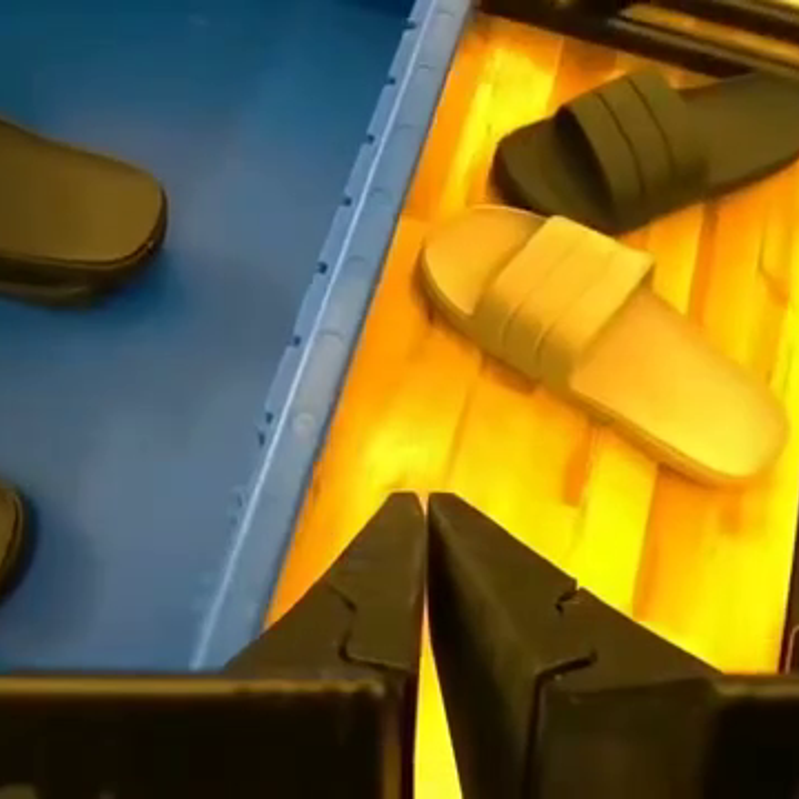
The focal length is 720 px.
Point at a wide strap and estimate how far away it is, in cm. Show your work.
Pixel: (555, 291)
Opposite edges: (505, 359), (604, 237)
Span in the image = sqrt((604 - 505)**2 + (359 - 237)**2) = 157 px
Real span ~ 9.7 cm
Distance = focal length * real span / span in the image = 720 * 9.7 / 157 = 44.5 cm
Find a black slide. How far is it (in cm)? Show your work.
Pixel: (644, 147)
Opposite edges: (628, 74), (680, 206)
Span in the image = sqrt((680 - 628)**2 + (206 - 74)**2) = 142 px
Real span ~ 9.7 cm
Distance = focal length * real span / span in the image = 720 * 9.7 / 142 = 49.2 cm
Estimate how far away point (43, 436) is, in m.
0.45
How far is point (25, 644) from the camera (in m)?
0.41
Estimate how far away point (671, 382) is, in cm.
44.9
